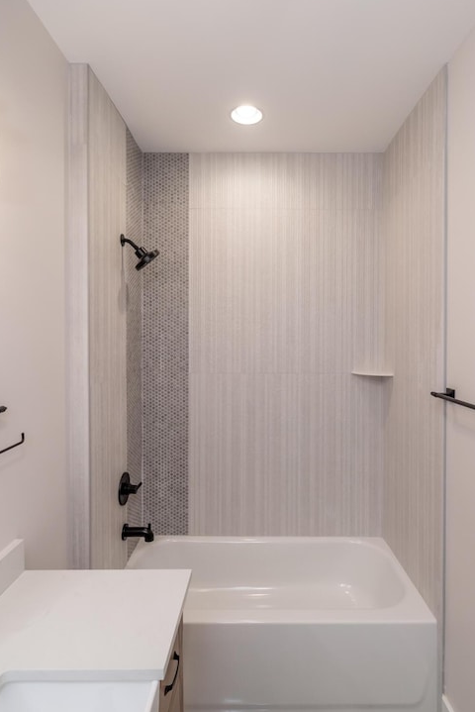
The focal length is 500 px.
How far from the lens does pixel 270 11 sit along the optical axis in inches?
59.4

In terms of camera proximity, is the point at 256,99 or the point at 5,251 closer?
the point at 5,251

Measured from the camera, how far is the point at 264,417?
2.87 metres

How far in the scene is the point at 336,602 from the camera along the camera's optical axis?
2.74 meters

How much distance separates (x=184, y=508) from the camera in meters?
2.90

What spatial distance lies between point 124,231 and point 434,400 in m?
1.61

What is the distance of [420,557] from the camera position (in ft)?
7.35

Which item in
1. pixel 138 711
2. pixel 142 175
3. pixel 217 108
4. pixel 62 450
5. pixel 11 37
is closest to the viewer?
pixel 138 711

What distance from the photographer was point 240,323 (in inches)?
112

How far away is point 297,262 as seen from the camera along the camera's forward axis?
281cm

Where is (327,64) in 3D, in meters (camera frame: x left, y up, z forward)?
(-0.34, 1.10, 1.83)

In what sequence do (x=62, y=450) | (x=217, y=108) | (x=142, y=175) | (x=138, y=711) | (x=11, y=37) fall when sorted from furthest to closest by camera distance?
(x=142, y=175), (x=217, y=108), (x=62, y=450), (x=11, y=37), (x=138, y=711)

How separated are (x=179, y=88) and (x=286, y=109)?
50 cm

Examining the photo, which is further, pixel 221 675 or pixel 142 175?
pixel 142 175

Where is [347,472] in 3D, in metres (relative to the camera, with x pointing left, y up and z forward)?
(-0.63, -0.66, 2.87)

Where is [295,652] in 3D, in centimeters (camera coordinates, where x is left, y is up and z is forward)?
(-23, -118, 208)

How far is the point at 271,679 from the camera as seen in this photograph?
6.85ft

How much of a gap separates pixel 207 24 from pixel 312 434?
206 cm

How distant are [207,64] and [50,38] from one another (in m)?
0.55

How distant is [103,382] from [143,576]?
0.86 meters

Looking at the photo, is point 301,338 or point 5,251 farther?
point 301,338

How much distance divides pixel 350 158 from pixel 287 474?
182 cm

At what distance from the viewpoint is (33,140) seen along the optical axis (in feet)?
5.09
